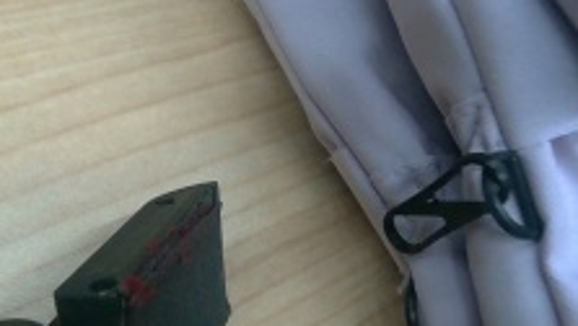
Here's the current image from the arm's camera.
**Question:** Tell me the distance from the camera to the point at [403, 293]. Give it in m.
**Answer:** Approx. 0.106 metres

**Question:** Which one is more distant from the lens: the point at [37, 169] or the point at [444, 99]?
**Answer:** The point at [37, 169]

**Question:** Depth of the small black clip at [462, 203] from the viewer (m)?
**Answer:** Approx. 0.084 metres

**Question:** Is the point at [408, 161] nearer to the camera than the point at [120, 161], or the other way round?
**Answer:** The point at [408, 161]

